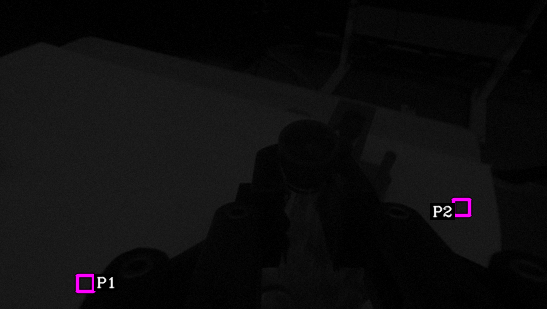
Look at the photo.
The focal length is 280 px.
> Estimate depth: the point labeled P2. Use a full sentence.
The distance between the lens and the point labeled P2 is 0.9 feet.
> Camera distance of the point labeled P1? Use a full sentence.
The point labeled P1 is at a depth of 0.7 feet.
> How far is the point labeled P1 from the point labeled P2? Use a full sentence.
The real-world distance between the point labeled P1 and the point labeled P2 is approximately 1.2 feet.
